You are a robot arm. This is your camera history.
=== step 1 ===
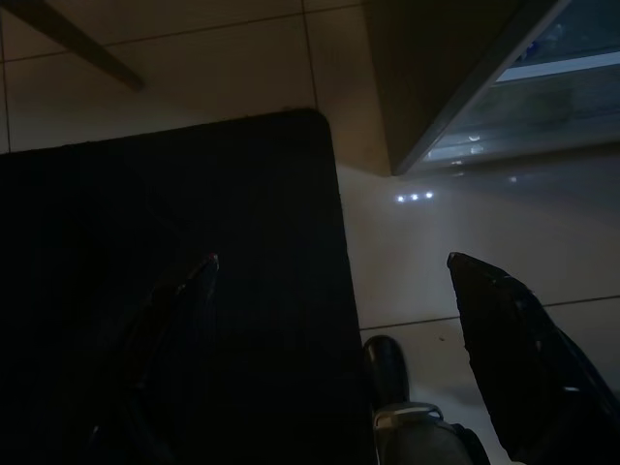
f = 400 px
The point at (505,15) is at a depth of 0.24 m.
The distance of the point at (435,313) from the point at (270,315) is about 0.26 m.
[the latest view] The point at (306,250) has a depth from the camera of 0.65 m.
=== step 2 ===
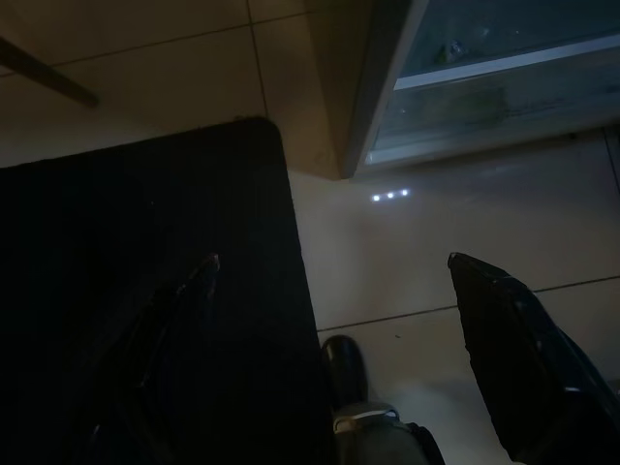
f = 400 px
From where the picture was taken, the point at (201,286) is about 0.10 m away.
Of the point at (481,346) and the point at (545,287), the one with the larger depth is the point at (545,287).
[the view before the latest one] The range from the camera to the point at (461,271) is 0.10 m.
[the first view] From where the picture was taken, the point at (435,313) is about 0.62 m away.
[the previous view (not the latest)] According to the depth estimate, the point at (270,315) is 0.63 m from the camera.
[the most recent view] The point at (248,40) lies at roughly 0.70 m from the camera.
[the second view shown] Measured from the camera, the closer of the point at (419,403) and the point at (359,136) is the point at (359,136).
